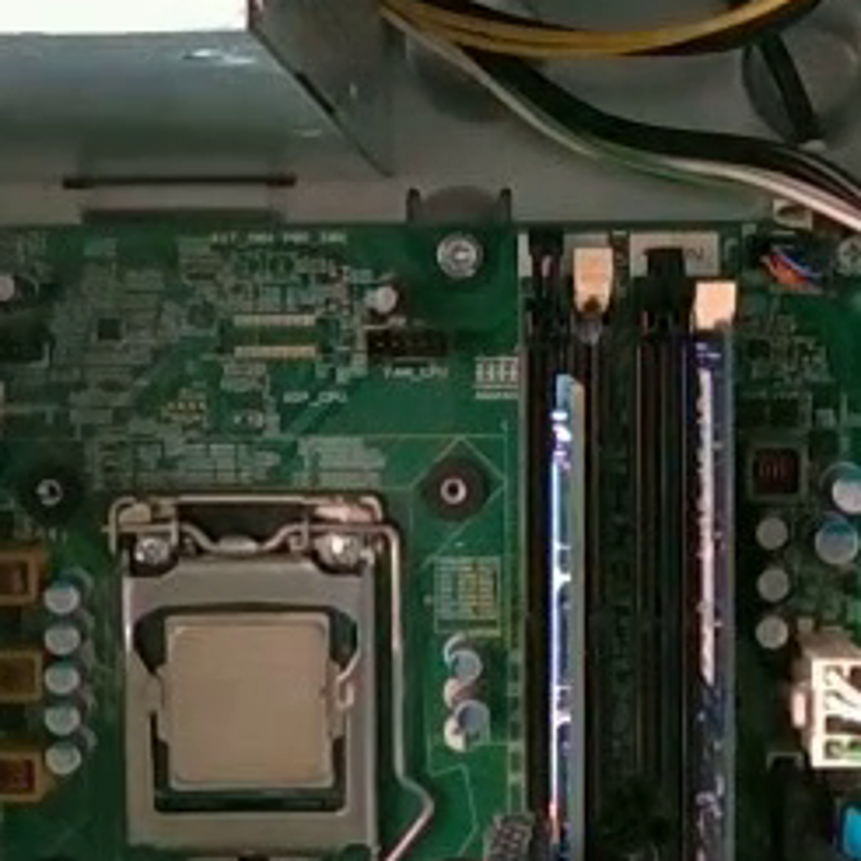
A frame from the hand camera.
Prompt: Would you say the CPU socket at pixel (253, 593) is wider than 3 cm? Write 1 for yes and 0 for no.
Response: 1

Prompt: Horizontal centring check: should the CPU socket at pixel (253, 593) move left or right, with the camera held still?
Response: Right.

